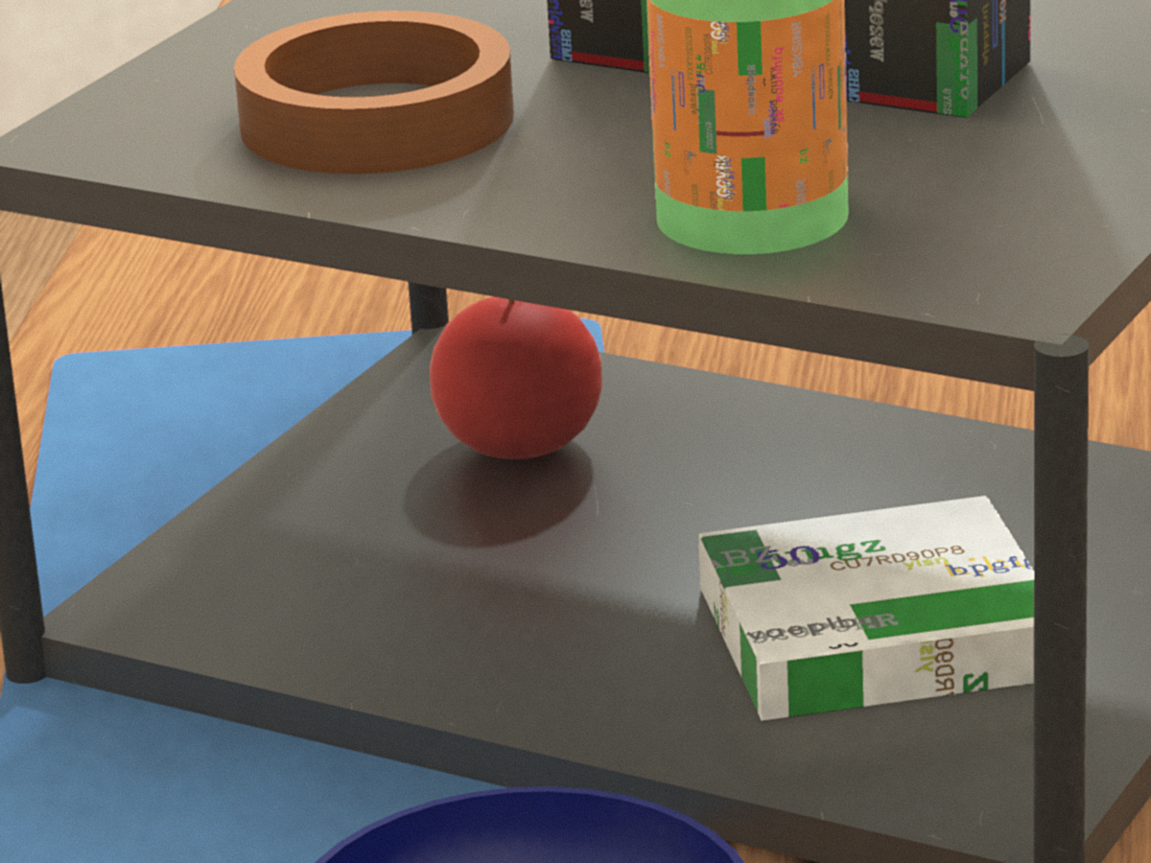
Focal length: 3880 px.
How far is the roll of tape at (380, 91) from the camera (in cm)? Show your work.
Actual size ≈ 9.5 cm
Opposite edges: (238, 104), (511, 80)
Size in the image = √((511 − 238)² + (104 − 80)²) = 274 px
Depth = focal length × actual size ÷ size in the image = 3880 × 9.5 ÷ 274 = 134.5 cm
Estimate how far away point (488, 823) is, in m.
1.27
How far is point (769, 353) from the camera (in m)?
1.68
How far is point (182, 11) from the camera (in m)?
3.77
